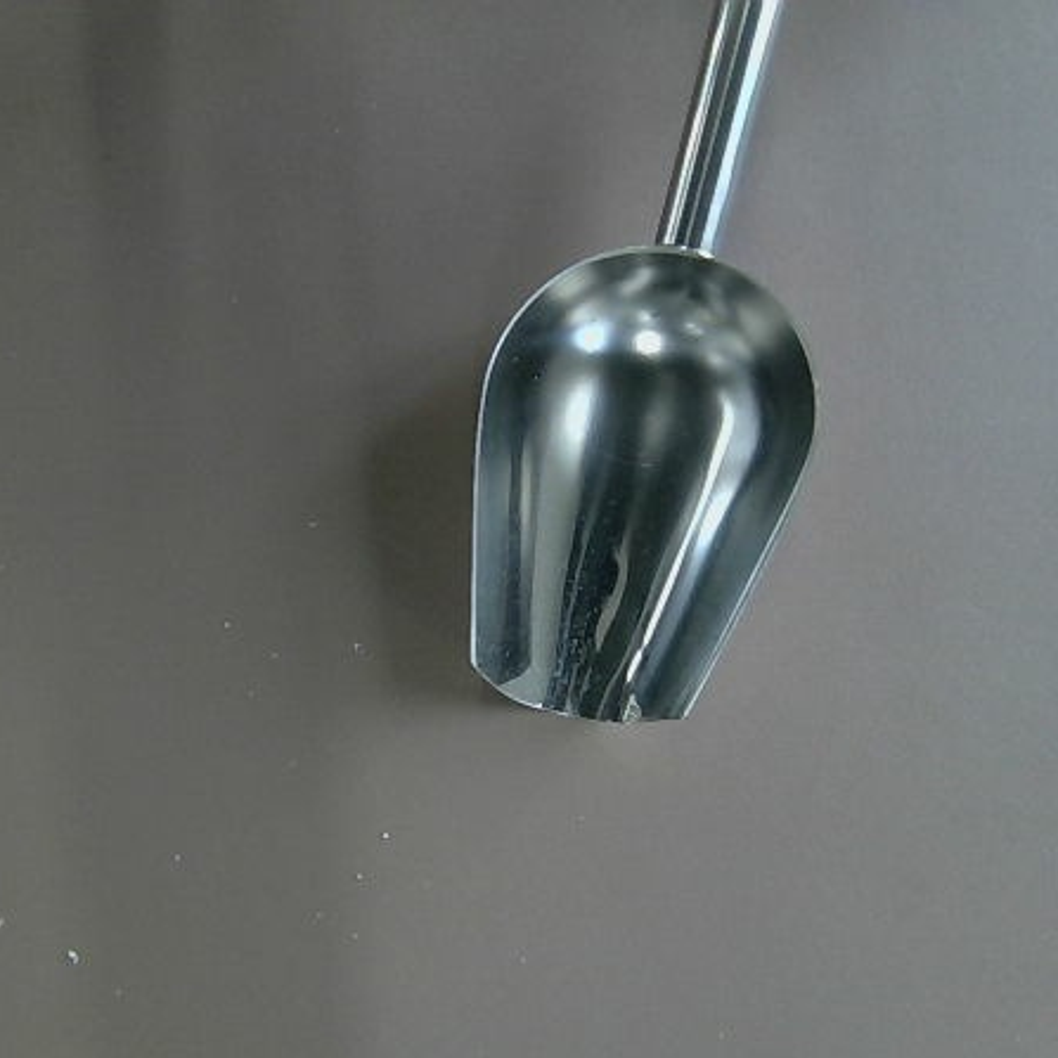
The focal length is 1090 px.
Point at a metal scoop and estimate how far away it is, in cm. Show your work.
Location: (647, 401)
Endpoints: (496, 351), (808, 366)
Span in pixels = sqrt((808 - 496)^2 + (366 - 351)^2) = 312 px
Real span: about 9.0 cm
Depth = focal length * real span / span in pixels = 1090 * 9.0 / 312 = 31.4 cm
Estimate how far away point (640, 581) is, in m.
0.338
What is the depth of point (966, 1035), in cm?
36.2
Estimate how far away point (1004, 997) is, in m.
0.362
